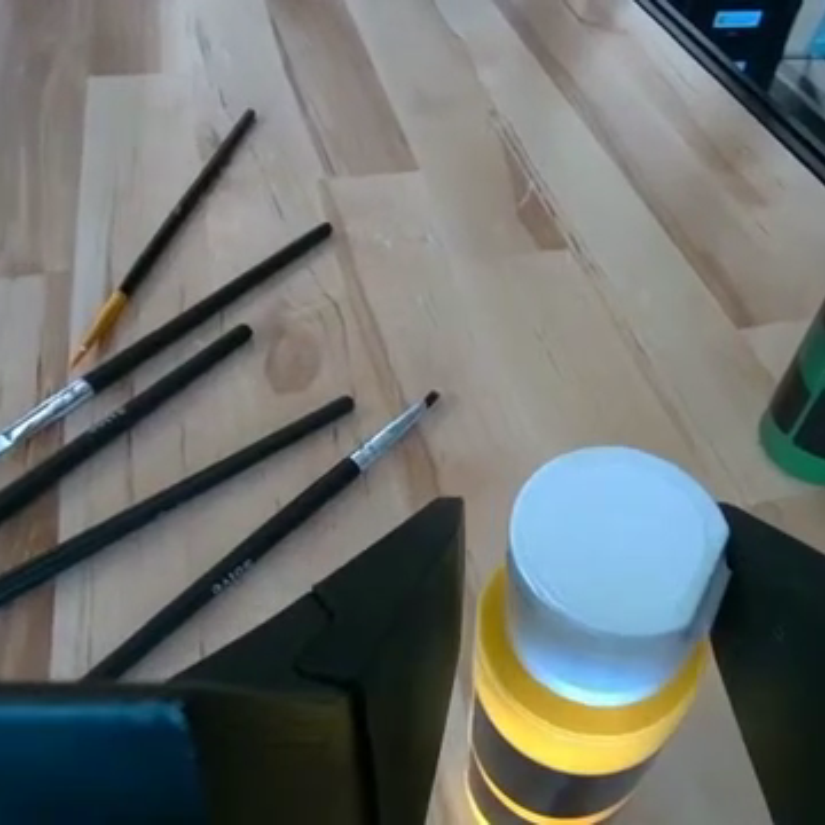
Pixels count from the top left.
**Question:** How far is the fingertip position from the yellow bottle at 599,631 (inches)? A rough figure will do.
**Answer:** 1 inch

